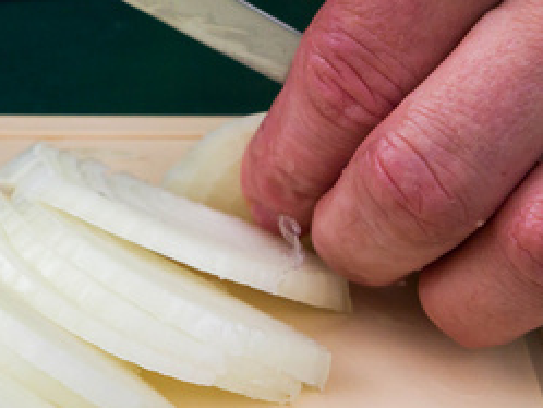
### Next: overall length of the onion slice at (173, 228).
approx. 0.068m

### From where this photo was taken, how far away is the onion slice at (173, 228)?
approx. 0.325m

